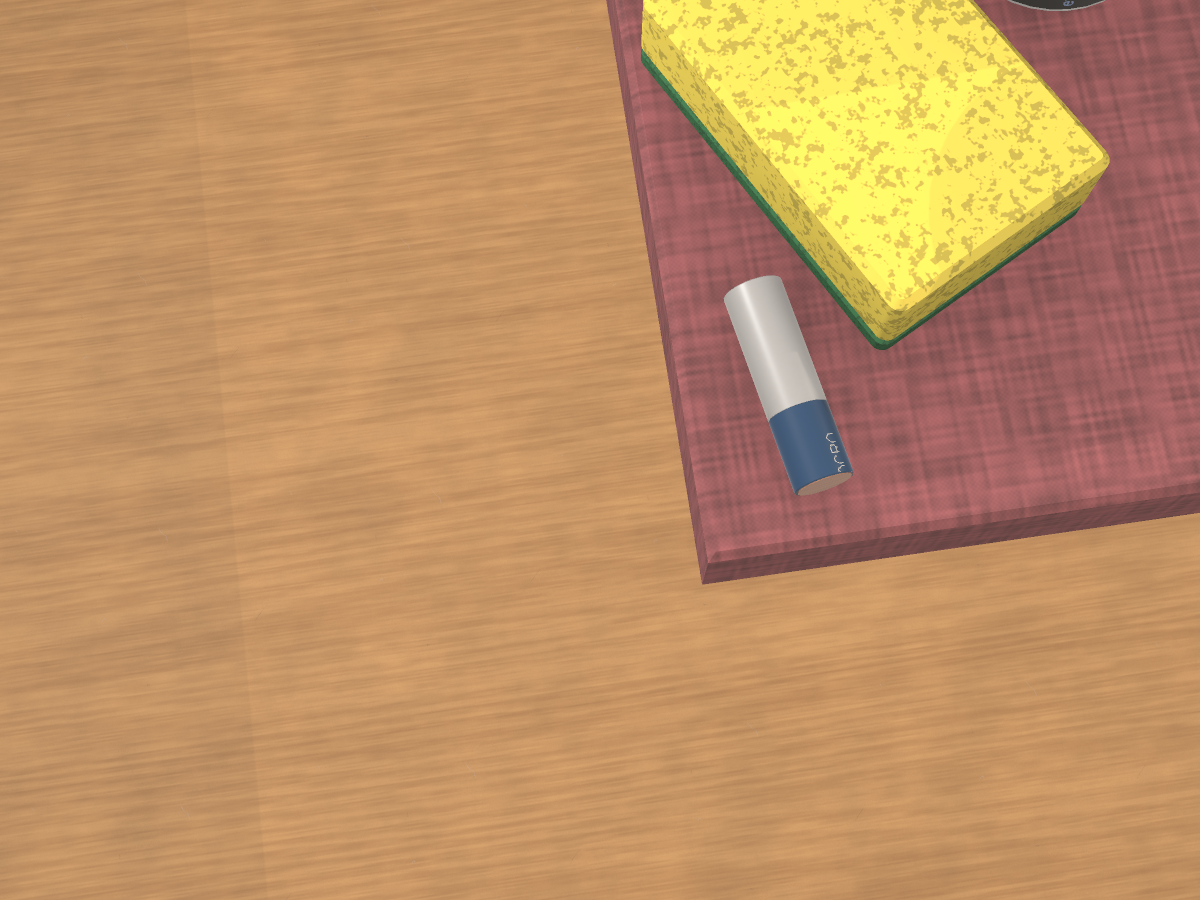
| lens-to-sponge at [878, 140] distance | 39.3 centimeters |
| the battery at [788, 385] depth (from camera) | 39.4 centimeters |
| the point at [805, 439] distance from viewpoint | 39.1 centimeters |
